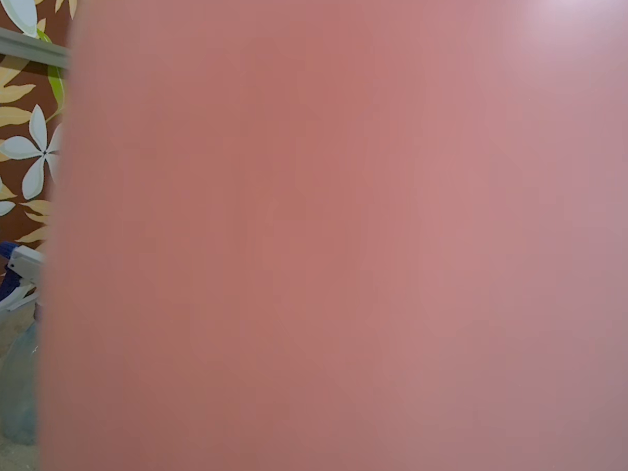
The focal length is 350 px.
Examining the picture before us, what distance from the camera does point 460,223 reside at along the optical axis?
0.041 m

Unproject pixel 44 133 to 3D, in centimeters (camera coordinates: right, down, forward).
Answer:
(-45.7, -16.3, 56.9)

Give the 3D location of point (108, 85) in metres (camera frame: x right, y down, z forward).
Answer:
(-0.026, -0.018, 0.043)

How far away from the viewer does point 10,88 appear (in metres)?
0.490

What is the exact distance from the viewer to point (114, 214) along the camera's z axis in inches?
1.67

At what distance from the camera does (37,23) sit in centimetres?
49.9

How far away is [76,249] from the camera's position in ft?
0.143

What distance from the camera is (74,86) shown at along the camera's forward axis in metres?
0.046

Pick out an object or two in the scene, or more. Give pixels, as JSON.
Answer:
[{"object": "clear bluish spray bottle", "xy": [18, 378]}, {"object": "white-and-blue spray nozzle", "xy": [21, 266]}]

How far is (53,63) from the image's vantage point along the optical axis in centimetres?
52.3

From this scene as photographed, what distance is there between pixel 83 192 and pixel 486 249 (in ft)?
0.166

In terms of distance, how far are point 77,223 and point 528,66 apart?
2.33 inches

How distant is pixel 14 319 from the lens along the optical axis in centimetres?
53.6
